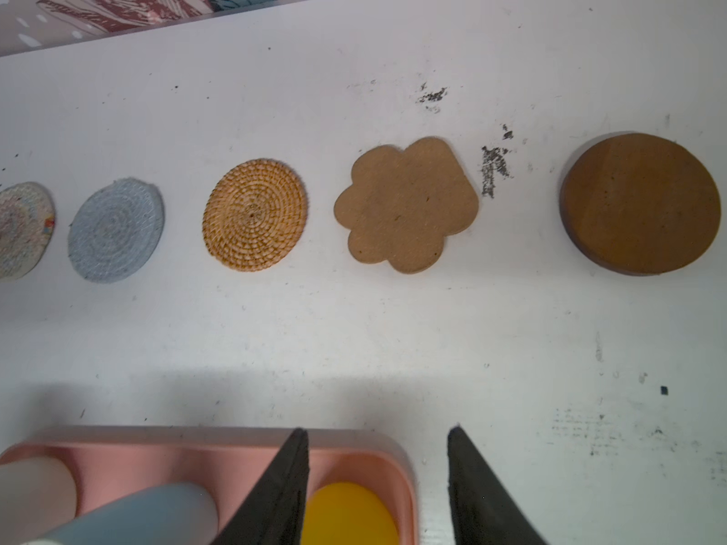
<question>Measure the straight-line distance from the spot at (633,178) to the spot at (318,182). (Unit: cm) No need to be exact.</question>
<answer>27 centimeters</answer>
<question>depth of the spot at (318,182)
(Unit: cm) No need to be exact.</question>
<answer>That's 30 centimeters.</answer>
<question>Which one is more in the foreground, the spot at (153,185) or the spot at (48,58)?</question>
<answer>The spot at (153,185), by the look of it.</answer>
